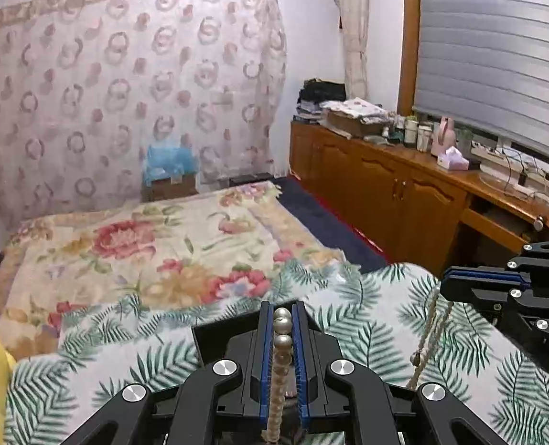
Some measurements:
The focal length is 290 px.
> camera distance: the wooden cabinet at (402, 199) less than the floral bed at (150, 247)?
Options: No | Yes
No
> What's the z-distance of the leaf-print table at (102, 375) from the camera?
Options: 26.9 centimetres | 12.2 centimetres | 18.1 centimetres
26.9 centimetres
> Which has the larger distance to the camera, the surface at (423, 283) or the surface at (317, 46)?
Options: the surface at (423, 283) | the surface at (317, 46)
the surface at (317, 46)
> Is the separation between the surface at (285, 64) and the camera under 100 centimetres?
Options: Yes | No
No
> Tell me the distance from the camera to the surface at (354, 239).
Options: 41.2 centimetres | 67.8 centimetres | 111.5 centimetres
111.5 centimetres
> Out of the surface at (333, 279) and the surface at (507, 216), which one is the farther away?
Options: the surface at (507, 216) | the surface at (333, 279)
the surface at (507, 216)
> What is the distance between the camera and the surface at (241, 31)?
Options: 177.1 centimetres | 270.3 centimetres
177.1 centimetres
